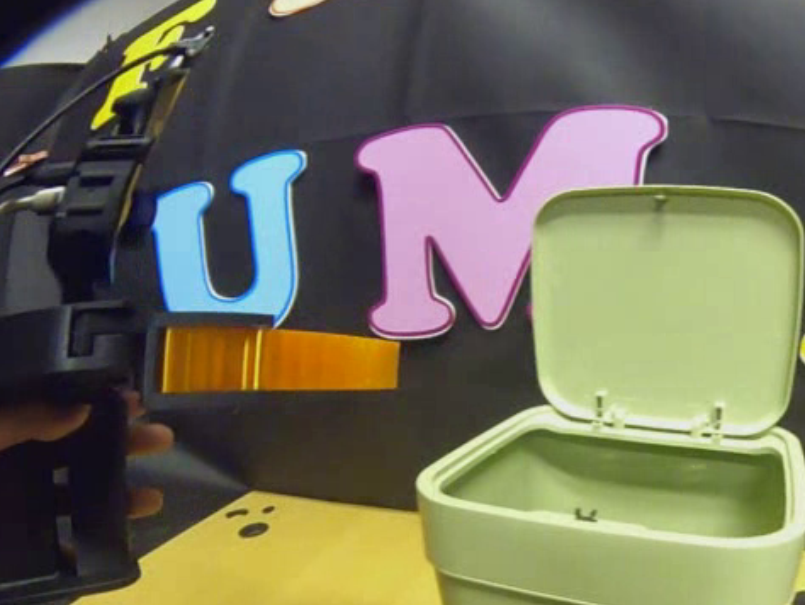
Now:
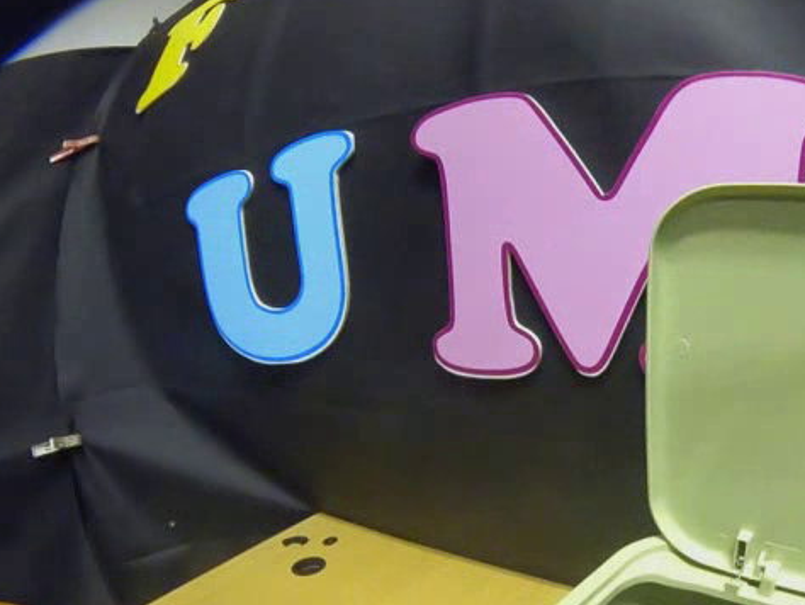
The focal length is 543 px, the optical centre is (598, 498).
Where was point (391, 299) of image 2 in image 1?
[333, 286]
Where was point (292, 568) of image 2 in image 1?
[239, 533]
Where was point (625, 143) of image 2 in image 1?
[515, 161]
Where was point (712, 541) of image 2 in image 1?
[581, 401]
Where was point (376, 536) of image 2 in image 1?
[307, 501]
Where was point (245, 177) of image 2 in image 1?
[205, 188]
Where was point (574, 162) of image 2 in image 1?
[479, 176]
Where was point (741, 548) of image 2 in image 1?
[599, 402]
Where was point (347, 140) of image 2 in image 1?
[300, 158]
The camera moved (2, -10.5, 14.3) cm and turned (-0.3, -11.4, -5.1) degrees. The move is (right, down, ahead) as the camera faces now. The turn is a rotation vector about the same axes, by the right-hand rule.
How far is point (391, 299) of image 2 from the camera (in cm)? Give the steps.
Match in image 1: (333, 286)
Lens distortion: too large to triangulate
Estimated depth ≈ 47.4 cm
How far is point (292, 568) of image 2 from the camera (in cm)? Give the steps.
Match in image 1: (239, 533)
Lens distortion: too large to triangulate
Estimated depth ≈ 71.0 cm
